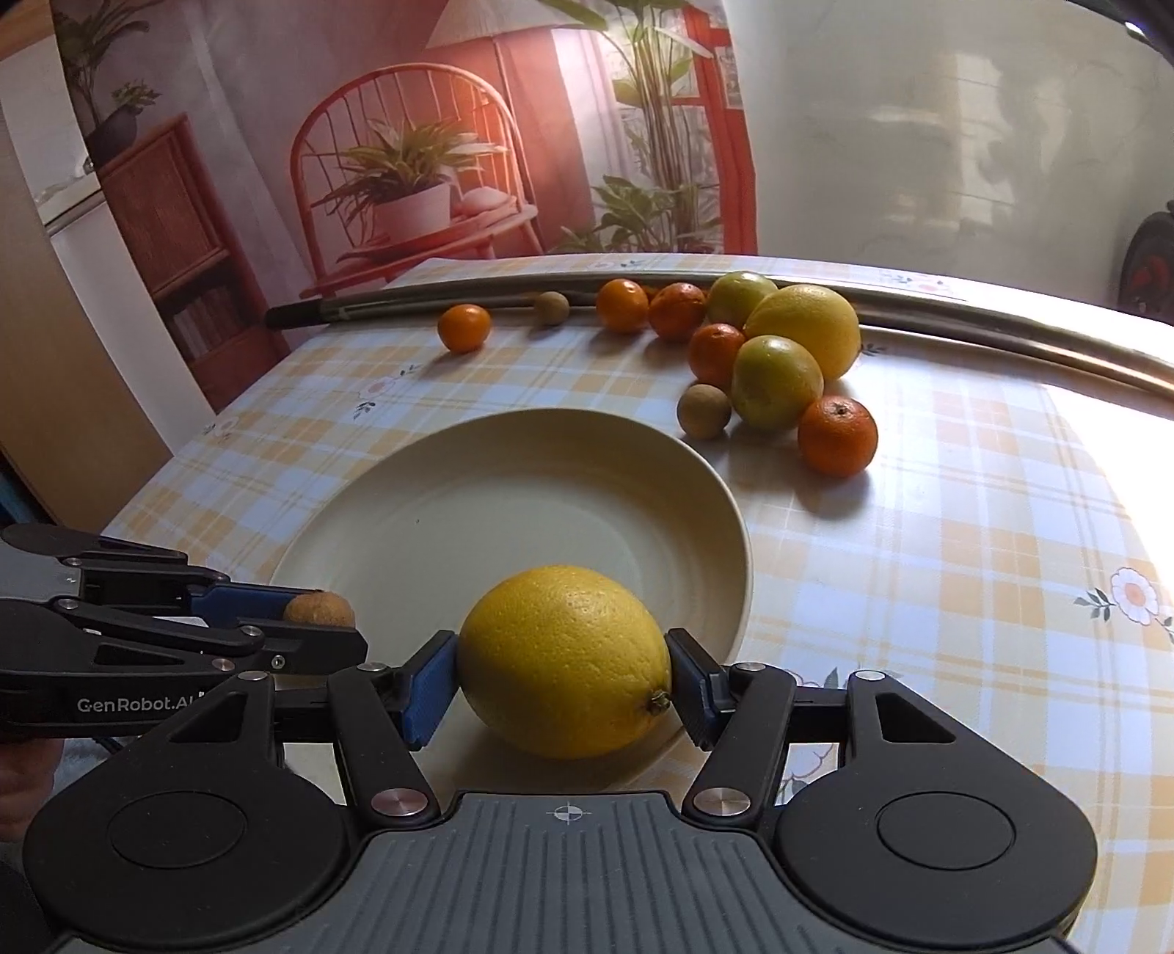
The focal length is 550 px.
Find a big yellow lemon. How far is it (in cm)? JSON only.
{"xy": [560, 657], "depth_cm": 11.7}
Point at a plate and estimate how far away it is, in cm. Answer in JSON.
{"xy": [483, 501], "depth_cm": 26.4}
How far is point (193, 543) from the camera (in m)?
0.312
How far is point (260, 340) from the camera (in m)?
0.902
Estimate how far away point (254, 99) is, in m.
0.622
